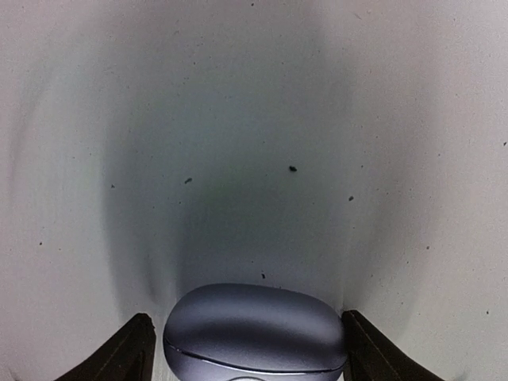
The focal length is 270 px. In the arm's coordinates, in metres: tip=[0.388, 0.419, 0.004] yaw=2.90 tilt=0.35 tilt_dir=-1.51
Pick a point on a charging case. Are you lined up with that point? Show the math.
Charging case: pixel (228, 332)
Spot straight below the gripper: (246, 330)
Gap right in the image ≈ -0.003 m
Gap up in the image ≈ 0.014 m
Image right, in the arm's axes = (cos(yaw), sin(yaw)) = (cos(2.90), sin(2.90)) = (-0.971, 0.239)
Image up, in the arm's axes = (-sin(yaw), cos(yaw)) = (-0.239, -0.971)
Move = gap right · image right + gap up · image up = -0.003 · (-0.971, 0.239) + 0.014 · (-0.239, -0.971) = (0.000, -0.014) m
Target = tip + move = (0.388, 0.419) + (0.000, -0.014) = (0.388, 0.405) m
Distance to move = √(0.000² + (-0.014)²) = 0.014 m
Lined up (within 0.02 m)? 0.014 < 0.02, so yes
